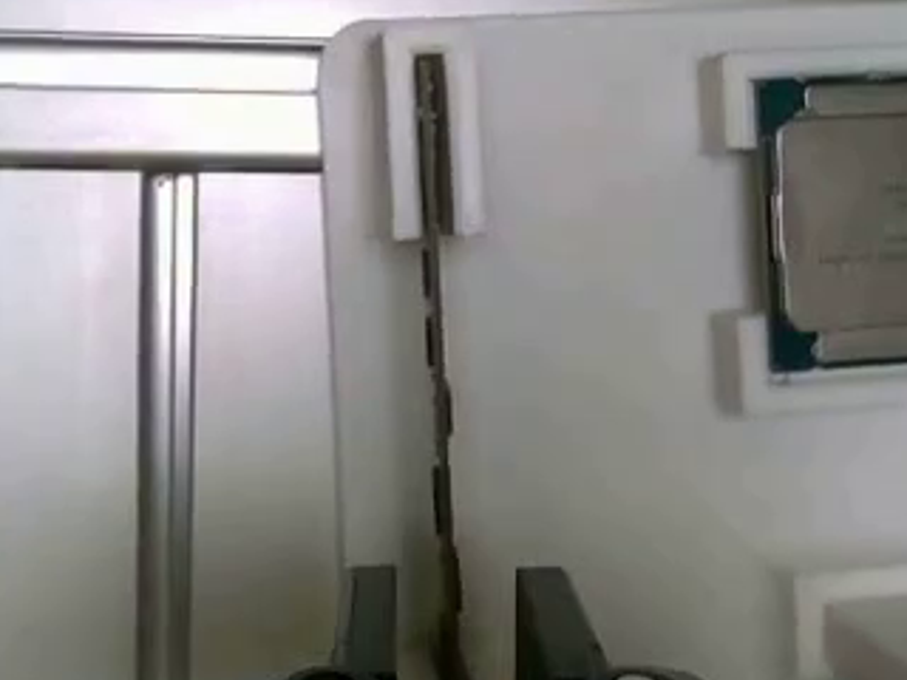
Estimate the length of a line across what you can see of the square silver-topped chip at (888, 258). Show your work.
Actual size ≈ 4.2 cm
Opposite edges: (888, 114), (888, 352)
Size in pixels = 352 − 114 = 238 px
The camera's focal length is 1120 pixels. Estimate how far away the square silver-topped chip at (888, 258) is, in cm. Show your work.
Distance = focal length × actual size / size in pixels = 1120 × 4.2 / 238 = 19.8 cm
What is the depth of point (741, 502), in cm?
20.3
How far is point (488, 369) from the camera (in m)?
0.200
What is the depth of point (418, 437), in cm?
19.9
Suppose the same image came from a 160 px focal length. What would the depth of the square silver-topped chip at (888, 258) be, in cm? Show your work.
Distance = focal length × actual size / size in pixels = 160 × 4.2 / 238 = 2.8 cm
